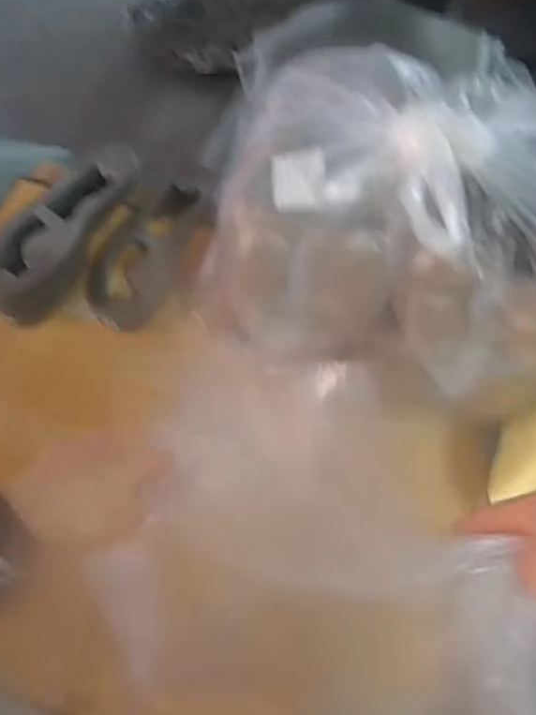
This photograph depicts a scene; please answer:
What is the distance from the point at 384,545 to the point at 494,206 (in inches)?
13.12

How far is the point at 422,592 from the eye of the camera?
1.969 ft

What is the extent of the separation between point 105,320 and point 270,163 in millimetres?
316

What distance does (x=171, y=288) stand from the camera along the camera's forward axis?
0.813 m

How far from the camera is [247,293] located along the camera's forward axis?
63.6cm

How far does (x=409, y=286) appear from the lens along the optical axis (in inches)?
23.55

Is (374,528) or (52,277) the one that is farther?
(52,277)

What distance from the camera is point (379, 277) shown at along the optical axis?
2.010 feet

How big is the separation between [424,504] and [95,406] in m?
0.372

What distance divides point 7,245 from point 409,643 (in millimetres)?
619

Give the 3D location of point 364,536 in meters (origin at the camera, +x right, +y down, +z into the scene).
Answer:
(0.083, 0.157, 0.602)

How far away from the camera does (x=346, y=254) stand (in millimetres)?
607

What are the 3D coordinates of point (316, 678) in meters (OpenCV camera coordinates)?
(0.036, 0.267, 0.570)

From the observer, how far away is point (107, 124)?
223.5 cm

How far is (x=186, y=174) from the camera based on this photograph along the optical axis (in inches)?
36.48

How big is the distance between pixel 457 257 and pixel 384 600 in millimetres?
310

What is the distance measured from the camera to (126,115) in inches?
87.06

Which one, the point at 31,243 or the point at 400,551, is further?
the point at 31,243

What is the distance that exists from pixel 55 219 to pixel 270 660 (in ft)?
1.857

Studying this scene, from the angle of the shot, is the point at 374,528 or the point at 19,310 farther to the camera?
the point at 19,310

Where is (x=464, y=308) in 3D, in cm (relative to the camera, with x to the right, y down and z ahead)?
(17.7, -4.9, 60.0)
